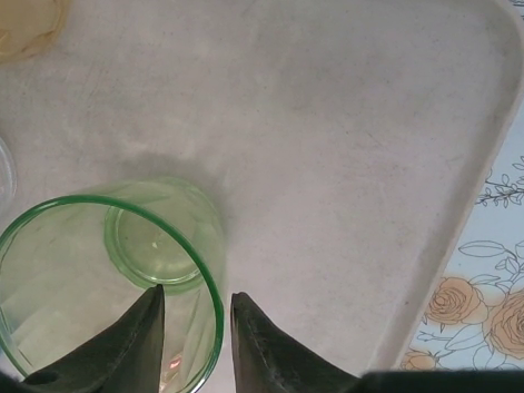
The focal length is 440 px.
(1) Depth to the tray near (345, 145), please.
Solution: 201mm
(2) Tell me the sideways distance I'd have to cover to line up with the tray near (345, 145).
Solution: 67mm to the right
